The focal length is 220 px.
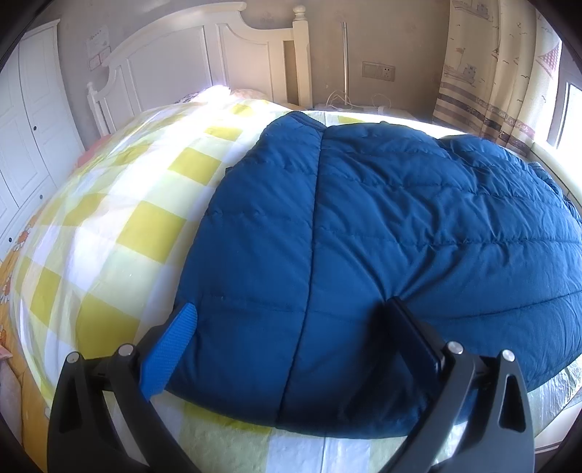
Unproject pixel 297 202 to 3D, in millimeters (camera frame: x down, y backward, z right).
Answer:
(-23, -136, 4)

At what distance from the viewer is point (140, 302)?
0.15m

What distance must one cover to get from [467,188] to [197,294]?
199 mm

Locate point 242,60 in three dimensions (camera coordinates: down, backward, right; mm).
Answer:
(-888, -832, -239)

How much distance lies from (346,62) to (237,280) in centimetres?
110.7

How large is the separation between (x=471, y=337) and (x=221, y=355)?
0.13 metres

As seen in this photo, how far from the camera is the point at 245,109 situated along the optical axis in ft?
1.31

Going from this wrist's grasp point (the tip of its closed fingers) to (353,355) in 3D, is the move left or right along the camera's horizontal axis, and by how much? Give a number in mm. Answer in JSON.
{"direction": "right", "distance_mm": 30}

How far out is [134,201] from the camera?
192mm

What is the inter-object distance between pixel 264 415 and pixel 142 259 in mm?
160

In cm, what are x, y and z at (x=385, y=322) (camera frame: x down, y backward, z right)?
(4.1, -9.9, 4.7)

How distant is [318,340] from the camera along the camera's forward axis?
0.10 m

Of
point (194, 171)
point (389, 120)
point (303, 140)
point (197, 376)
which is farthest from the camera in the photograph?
point (389, 120)

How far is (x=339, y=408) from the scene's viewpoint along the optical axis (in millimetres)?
79

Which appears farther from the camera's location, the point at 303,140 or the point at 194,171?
the point at 194,171

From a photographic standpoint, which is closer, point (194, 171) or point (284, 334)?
point (284, 334)

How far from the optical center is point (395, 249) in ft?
0.38

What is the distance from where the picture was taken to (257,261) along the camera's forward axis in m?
0.11

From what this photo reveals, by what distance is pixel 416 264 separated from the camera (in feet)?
0.36

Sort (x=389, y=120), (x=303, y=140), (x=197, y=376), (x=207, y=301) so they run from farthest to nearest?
1. (x=389, y=120)
2. (x=303, y=140)
3. (x=207, y=301)
4. (x=197, y=376)

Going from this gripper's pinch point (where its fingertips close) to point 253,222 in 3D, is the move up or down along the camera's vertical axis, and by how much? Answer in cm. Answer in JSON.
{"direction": "up", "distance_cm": 4.5}

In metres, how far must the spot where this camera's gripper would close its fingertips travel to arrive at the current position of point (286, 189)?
0.07

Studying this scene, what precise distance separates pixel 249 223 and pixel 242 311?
1.98 inches

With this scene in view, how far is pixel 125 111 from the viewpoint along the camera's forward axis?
100.9 cm

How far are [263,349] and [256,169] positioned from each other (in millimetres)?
120

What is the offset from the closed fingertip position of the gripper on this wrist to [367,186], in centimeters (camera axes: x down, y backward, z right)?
(-7.2, -1.5, 5.3)

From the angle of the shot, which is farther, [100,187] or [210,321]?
[100,187]
